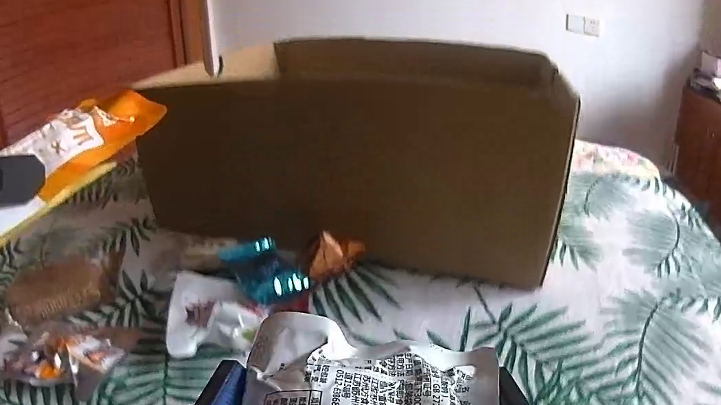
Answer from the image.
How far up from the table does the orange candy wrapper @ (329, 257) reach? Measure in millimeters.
~30 millimeters
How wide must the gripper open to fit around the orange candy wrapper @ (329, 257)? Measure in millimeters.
~32 millimeters
